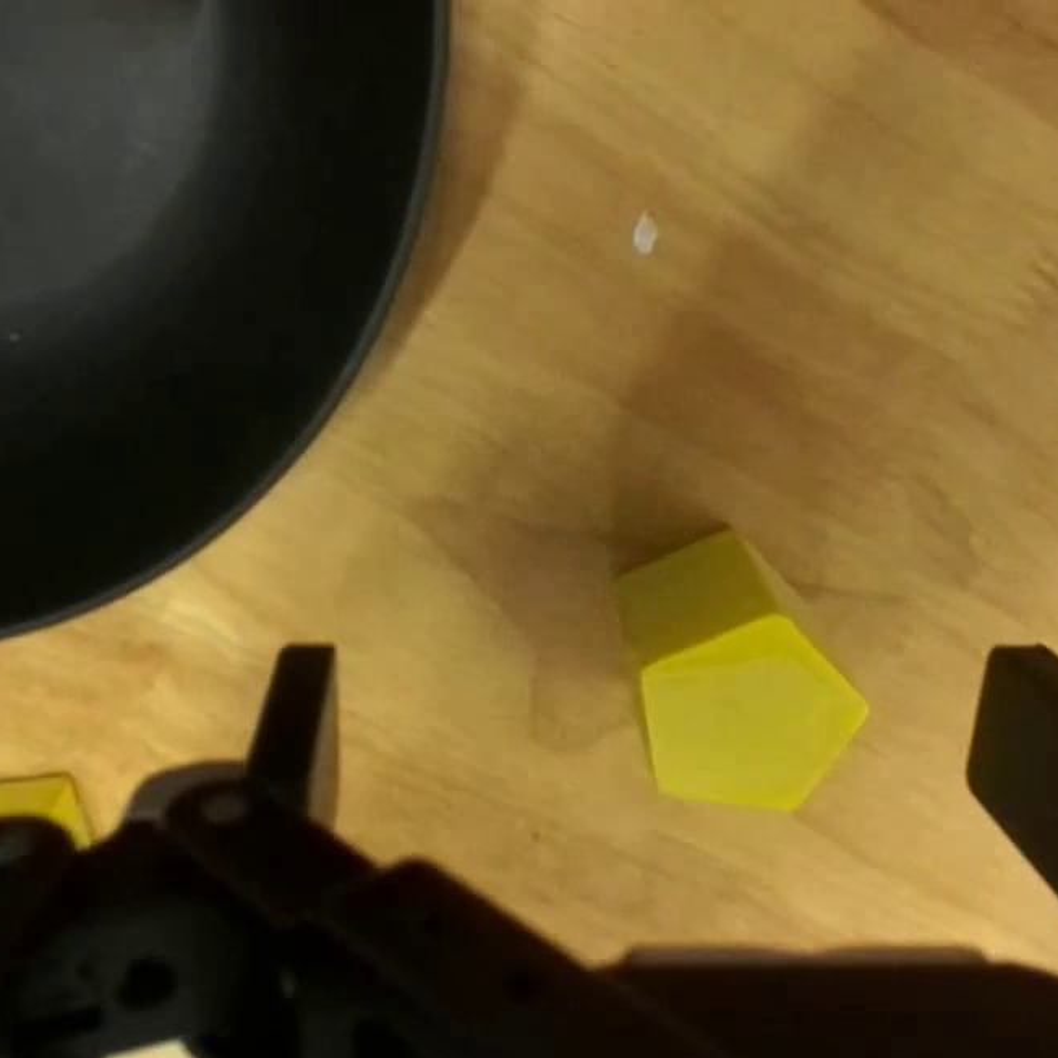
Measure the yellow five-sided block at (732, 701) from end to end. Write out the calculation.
Actual span ≈ 5.2 cm
Opposite edges: (641, 566), (801, 804)
Span in the image = √((801 - 641)² + (804 - 566)²) = 287 px
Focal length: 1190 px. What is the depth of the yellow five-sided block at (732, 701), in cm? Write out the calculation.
Distance from the camera = focal length × actual span / span in the image = 1190 × 5.2 / 287 = 21.6 cm
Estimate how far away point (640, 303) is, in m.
0.216
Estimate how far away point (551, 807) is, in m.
0.259
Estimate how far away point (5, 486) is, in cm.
19.8
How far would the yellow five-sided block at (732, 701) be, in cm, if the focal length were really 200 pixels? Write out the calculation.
Distance from the camera = focal length × actual span / span in the image = 200 × 5.2 / 287 = 3.6 cm
